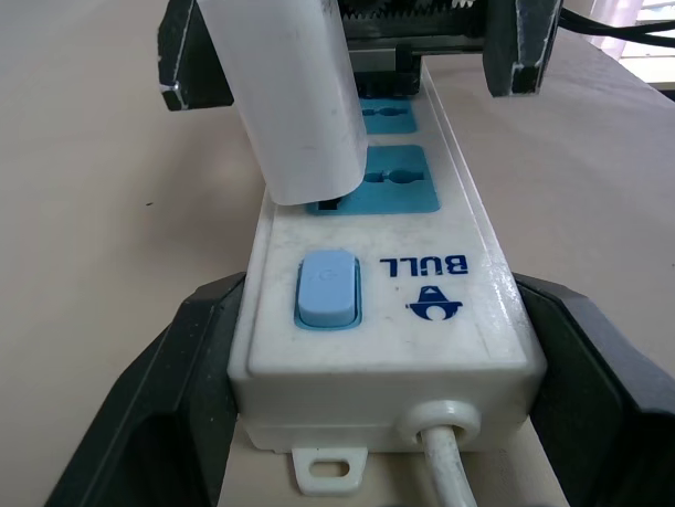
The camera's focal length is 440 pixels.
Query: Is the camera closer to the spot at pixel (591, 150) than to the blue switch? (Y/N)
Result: N
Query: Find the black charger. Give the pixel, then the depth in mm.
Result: I can't tell, because I don't see any black charger.
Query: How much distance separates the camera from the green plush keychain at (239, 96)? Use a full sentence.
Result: I don't see any green plush keychain in this image.
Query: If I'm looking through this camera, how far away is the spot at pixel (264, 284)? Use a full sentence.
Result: Looking through the camera, the spot at pixel (264, 284) is about 91 millimeters away.
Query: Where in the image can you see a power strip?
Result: (392, 320)
